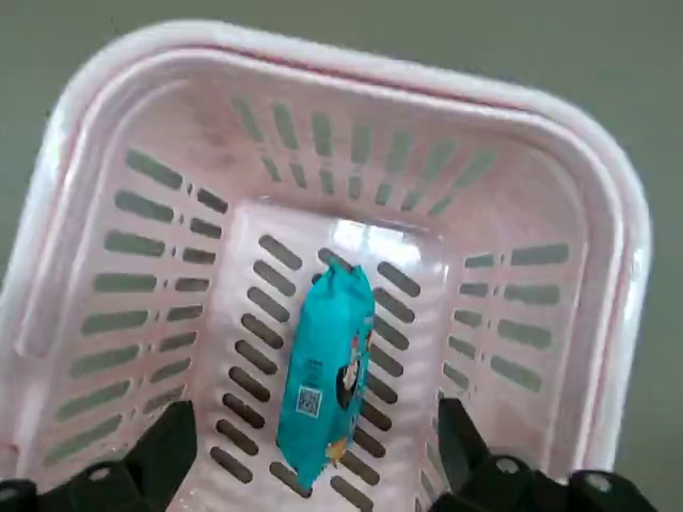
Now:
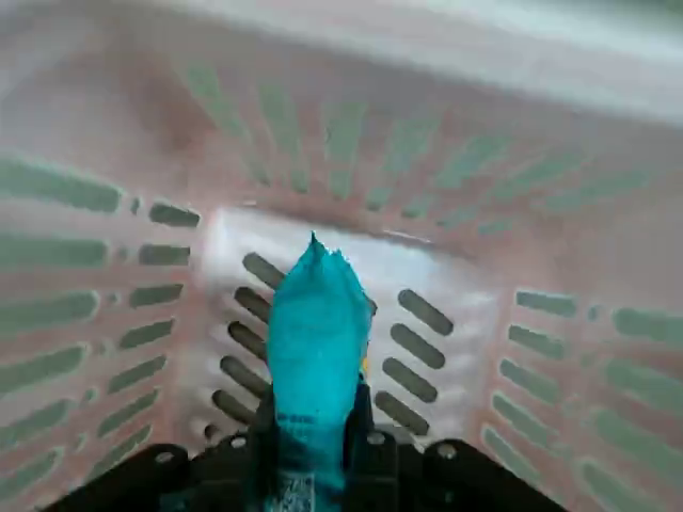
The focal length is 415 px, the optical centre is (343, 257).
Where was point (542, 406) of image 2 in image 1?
[475, 331]
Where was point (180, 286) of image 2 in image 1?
[214, 254]
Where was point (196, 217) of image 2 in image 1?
[226, 205]
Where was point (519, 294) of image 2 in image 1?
[466, 260]
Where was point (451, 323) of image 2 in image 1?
[419, 287]
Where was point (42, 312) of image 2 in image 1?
[139, 245]
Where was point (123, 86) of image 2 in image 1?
[196, 108]
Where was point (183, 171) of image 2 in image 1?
[220, 167]
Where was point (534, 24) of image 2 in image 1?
[404, 73]
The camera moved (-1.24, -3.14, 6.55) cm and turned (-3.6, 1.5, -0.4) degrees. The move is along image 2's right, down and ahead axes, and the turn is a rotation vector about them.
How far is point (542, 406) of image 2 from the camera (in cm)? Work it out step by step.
Match in image 1: (475, 331)
Lens distortion: small
Without the rotation = (475, 331) rotated by (3.6, -1.5, 0.4) degrees = (462, 305)
Shift in y = 305 - 406 = -101 px
Pixels from centre = 305 - 257 = 48 px
Depth = (focal length * move down - pixels from centre * move ahead) / shift = (415 * (-3.14) - 48 * 6.55) / (-101) = (-1303.1 - 314.4) / (-101) = -1617.5 / (-101) = 16.0 cm
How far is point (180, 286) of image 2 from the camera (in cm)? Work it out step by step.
Match in image 1: (214, 254)
Lens distortion: small
Without the rotation = (214, 254) rotated by (3.6, -1.5, 0.4) degrees = (202, 227)
Shift in y = 227 - 286 = -59 px
Pixels from centre = 227 - 257 = -30 px
Depth = (focal length * move down - pixels from centre * move ahead) / shift = (415 * (-3.14) - (-30) * 6.55) / (-59) = (-1303.1 - (-196.5)) / (-59) = -1106.6 / (-59) = 18.8 cm
